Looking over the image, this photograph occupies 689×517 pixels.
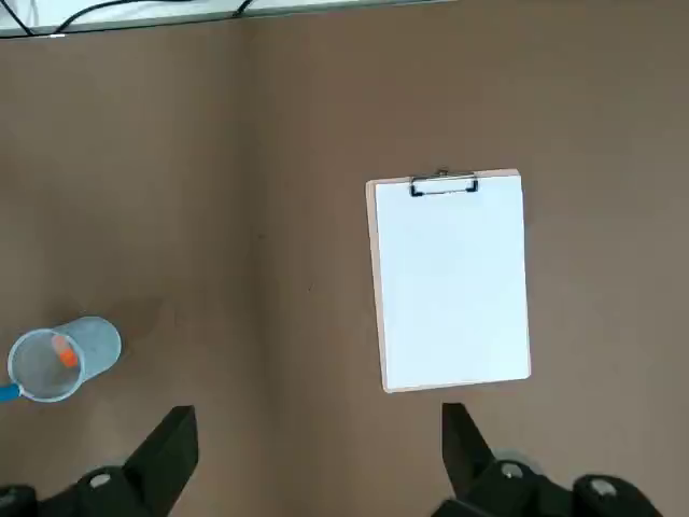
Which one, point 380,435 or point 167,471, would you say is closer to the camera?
point 167,471

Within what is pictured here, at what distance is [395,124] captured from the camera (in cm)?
58.9

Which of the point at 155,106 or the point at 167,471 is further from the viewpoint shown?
the point at 155,106

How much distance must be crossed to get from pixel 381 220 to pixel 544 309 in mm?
273

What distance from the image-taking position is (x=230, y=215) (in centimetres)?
59.0

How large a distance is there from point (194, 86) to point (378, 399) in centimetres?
51.7

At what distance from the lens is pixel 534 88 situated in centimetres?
59.1

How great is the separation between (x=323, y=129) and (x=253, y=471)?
506 millimetres

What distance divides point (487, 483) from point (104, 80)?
67.6cm

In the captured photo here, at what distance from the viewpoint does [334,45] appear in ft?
1.903

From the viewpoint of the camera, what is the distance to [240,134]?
584mm

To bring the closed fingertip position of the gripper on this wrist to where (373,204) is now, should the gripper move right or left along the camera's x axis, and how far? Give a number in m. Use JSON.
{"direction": "right", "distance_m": 0.047}

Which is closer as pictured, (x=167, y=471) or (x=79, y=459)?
(x=167, y=471)

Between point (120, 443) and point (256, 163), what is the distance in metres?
0.453

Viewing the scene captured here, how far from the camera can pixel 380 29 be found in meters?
0.581

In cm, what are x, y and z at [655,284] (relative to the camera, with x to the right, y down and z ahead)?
(45.8, 3.6, 61.2)

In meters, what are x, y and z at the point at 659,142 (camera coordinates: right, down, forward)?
(0.455, -0.171, 0.600)

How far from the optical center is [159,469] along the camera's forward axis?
11.2cm

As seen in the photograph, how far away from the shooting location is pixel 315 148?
588 millimetres

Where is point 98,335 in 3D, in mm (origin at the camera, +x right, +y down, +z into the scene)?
(-331, 101, 554)

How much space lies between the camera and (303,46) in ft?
1.900

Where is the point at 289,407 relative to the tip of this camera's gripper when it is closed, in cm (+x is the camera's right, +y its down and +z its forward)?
(-7.5, 16.1, 45.3)

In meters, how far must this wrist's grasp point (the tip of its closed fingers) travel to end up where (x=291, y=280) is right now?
0.449

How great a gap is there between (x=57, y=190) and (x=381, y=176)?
0.456 m

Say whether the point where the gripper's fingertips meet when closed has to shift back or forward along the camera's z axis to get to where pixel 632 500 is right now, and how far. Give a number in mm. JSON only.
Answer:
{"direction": "back", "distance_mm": 71}
